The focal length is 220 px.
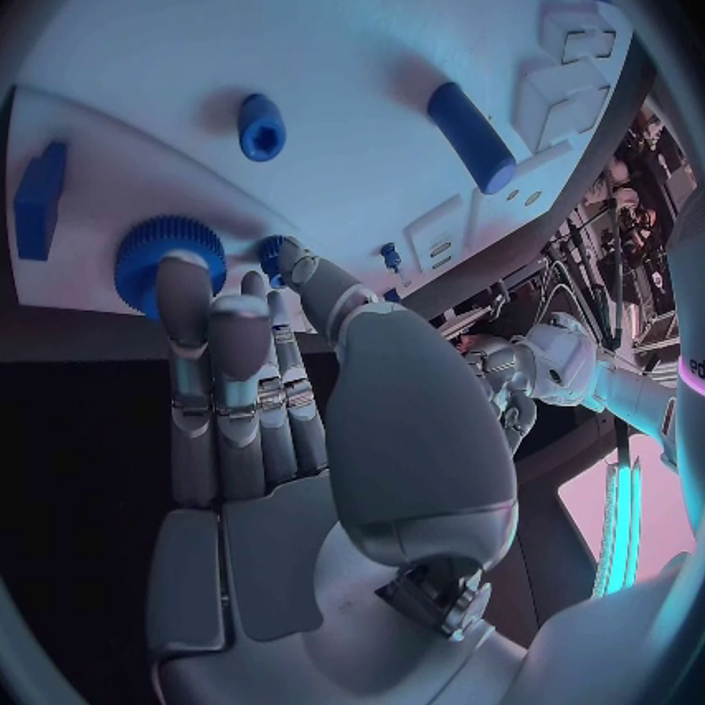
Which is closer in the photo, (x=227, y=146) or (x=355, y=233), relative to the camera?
(x=227, y=146)

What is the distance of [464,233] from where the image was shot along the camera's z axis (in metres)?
0.20

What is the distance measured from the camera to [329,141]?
76 mm

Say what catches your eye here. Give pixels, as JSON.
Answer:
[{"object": "blue toothed gear", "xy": [160, 255]}]

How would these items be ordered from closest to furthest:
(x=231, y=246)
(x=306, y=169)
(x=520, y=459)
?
(x=306, y=169)
(x=231, y=246)
(x=520, y=459)

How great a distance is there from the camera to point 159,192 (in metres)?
0.06

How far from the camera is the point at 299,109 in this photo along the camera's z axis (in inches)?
2.32

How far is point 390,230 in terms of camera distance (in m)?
0.16

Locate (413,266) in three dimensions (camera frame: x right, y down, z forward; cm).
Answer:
(6.9, -7.6, 23.7)

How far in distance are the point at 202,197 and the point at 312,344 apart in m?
0.28

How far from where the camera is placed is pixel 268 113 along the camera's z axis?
0.04m

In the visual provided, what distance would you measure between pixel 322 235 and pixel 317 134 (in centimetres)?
6.3

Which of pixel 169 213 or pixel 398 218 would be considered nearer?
pixel 169 213

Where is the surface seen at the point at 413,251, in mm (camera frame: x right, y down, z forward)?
(61, -79, 206)

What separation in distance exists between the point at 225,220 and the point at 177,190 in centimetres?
2.8

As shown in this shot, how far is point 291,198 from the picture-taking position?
9.7 cm

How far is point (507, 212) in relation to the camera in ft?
0.60

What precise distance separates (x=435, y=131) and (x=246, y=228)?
0.343ft
